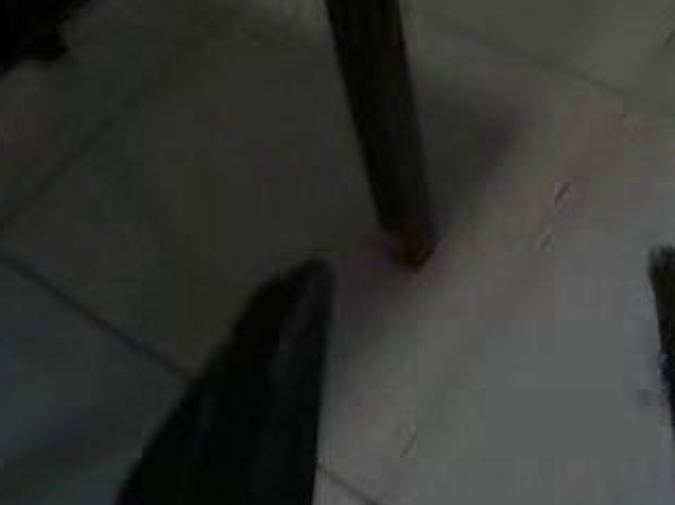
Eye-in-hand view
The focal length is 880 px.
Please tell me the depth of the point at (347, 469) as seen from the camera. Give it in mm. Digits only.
799

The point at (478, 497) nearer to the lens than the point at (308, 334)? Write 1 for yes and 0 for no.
0

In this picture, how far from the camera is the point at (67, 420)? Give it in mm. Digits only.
882

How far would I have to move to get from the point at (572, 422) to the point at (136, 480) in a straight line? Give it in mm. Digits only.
743

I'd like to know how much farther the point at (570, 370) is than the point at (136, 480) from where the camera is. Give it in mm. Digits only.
720

